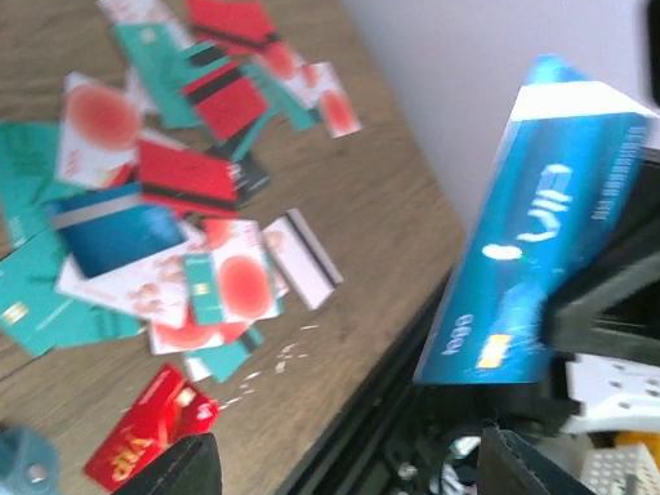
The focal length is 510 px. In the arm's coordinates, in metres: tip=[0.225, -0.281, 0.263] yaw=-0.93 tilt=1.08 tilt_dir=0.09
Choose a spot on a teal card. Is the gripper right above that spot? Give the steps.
Teal card: pixel (19, 151)
Going straight down, the gripper lands at: (27, 483)
Error right in the image ≈ -0.039 m
Error up in the image ≈ 0.195 m
Image right, in the arm's axes = (cos(yaw), sin(yaw)) = (cos(-0.93), sin(-0.93)) = (0.598, -0.802)
Image up, in the arm's axes = (-sin(yaw), cos(yaw)) = (0.802, 0.598)
Move = error right × image right + error up × image up = -0.039 × (0.598, -0.802) + 0.195 × (0.802, 0.598) = (0.133, 0.148) m
Goal = tip + move = (0.225, -0.281) + (0.133, 0.148) = (0.358, -0.133) m
Distance to move = √(0.133² + 0.148²) = 0.199 m
Lined up (within 0.02 m)? 0.199 ≥ 0.02, so no
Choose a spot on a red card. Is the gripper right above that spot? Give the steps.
Red card: pixel (182, 179)
Going straight down, the gripper lands at: (27, 483)
Error right in the image ≈ 0.069 m
Error up in the image ≈ 0.224 m
Image right, in the arm's axes = (cos(yaw), sin(yaw)) = (cos(-0.93), sin(-0.93)) = (0.598, -0.802)
Image up, in the arm's axes = (-sin(yaw), cos(yaw)) = (0.802, 0.598)
Move = error right × image right + error up × image up = 0.069 × (0.598, -0.802) + 0.224 × (0.802, 0.598) = (0.221, 0.079) m
Goal = tip + move = (0.225, -0.281) + (0.221, 0.079) = (0.446, -0.202) m
Distance to move = √(0.221² + 0.079²) = 0.235 m
Lined up (within 0.02 m)? 0.235 ≥ 0.02, so no
